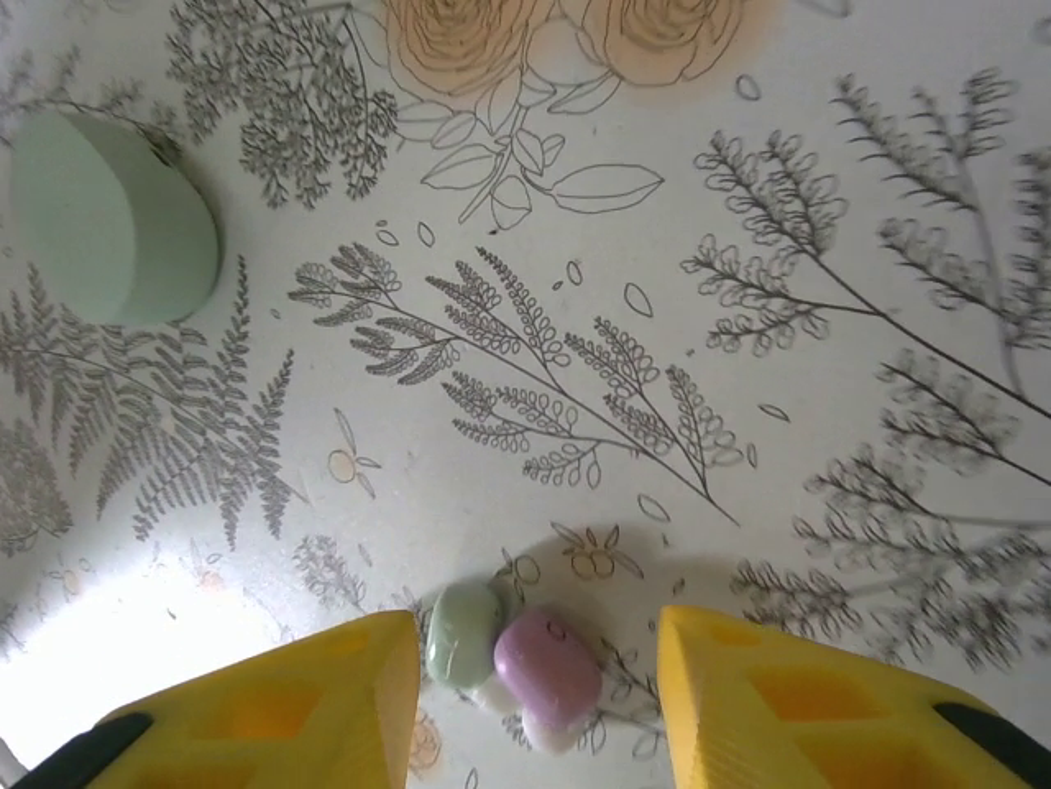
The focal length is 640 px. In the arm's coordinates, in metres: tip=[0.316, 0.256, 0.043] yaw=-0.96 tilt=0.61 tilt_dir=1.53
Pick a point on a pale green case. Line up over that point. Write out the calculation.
Pale green case: at (112, 219)
Spot straight below the gripper: (616, 572)
Offset right in the image ≈ -0.110 m
Offset up in the image ≈ 0.072 m
Image right, in the arm's axes = (cos(yaw), sin(yaw)) = (cos(-0.96), sin(-0.96)) = (0.574, -0.819)
Image up, in the arm's axes = (-sin(yaw), cos(yaw)) = (0.819, 0.574)
Move = offset right * image right + offset up * image up = -0.110 * (0.574, -0.819) + 0.072 * (0.819, 0.574) = (-0.004, 0.131) m
Goal = tip + move = (0.316, 0.256) + (-0.004, 0.131) = (0.312, 0.387) m
Length of the move = sqrt((-0.004)^2 + 0.131^2) = 0.131 m
Lined up already (within 0.02 m)? 0.131 >= 0.02, so no
